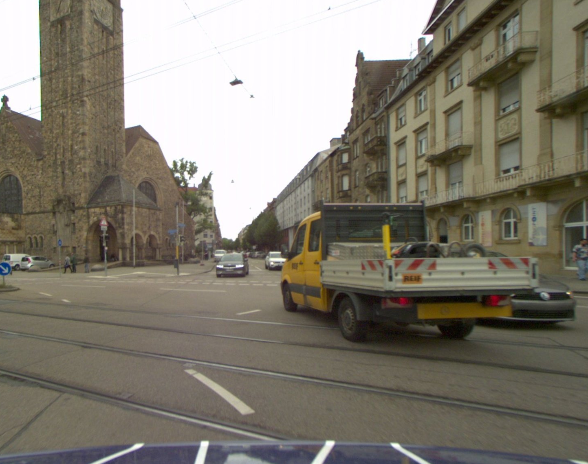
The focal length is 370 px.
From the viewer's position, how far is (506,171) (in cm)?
2588

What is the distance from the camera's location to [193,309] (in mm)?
10093

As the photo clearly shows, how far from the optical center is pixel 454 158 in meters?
30.2

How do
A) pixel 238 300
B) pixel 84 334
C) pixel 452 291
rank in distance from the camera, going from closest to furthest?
pixel 452 291
pixel 84 334
pixel 238 300

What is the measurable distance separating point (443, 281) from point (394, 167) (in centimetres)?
3560

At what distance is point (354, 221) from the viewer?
722cm

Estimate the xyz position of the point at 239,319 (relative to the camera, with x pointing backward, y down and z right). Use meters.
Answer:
(-8.66, 2.09, -1.34)

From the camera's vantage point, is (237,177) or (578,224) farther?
(237,177)

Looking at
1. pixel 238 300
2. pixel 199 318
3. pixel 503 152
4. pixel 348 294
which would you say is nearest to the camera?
pixel 348 294

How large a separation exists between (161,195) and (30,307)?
4749 cm

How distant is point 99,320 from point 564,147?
22624mm

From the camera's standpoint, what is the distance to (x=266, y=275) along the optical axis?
85.0 ft

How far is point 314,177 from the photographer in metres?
70.1

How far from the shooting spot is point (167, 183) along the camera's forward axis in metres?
56.0

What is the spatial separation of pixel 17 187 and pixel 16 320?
44.4 metres

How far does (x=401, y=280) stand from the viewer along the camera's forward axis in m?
5.01

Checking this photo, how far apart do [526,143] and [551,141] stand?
151 cm

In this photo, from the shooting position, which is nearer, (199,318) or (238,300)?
(199,318)

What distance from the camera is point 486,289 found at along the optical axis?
533cm

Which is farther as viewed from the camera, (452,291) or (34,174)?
(34,174)

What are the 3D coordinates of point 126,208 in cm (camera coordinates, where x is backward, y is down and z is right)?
(-3610, -253, -1752)

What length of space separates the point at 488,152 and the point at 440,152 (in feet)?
17.6

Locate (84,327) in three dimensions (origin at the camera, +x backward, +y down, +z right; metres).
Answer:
(-7.33, 2.12, -4.65)
